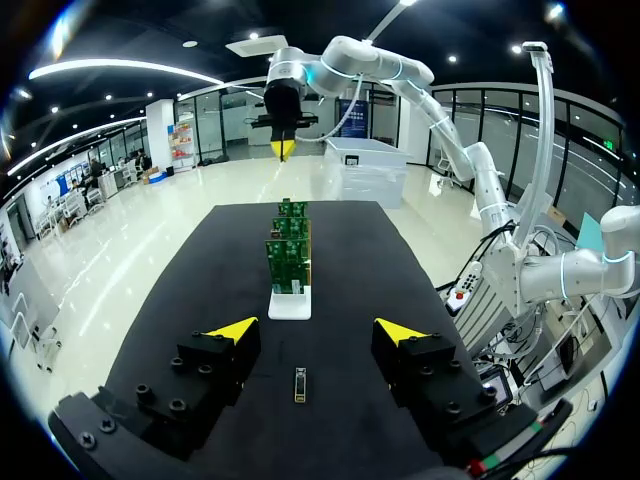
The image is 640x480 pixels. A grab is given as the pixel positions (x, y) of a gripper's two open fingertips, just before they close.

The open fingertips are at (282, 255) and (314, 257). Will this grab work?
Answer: No

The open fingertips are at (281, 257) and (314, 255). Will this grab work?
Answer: No

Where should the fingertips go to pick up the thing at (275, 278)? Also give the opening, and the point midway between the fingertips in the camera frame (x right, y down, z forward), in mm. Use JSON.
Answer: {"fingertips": [[261, 252], [313, 248]], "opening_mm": 85, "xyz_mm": [-55, 11, 335]}

